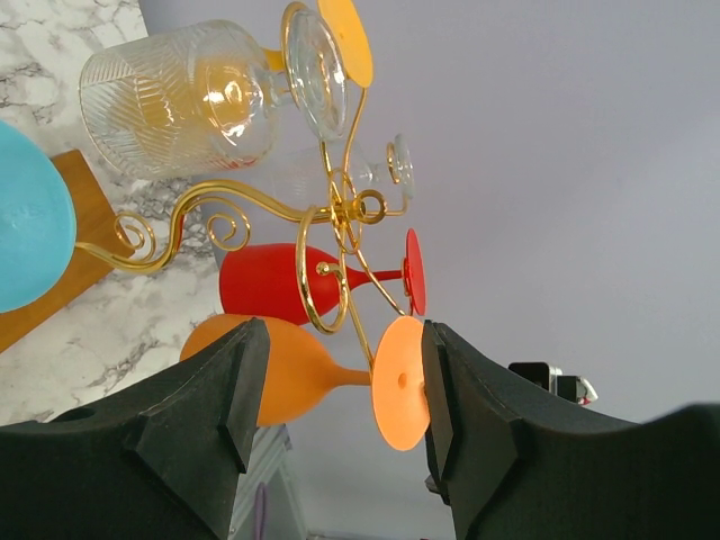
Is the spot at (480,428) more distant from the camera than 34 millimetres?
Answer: Yes
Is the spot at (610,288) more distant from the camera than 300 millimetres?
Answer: Yes
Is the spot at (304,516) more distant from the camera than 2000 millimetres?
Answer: No
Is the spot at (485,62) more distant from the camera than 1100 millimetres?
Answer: No
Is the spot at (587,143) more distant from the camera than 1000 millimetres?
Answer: No
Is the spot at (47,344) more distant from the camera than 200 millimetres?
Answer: Yes
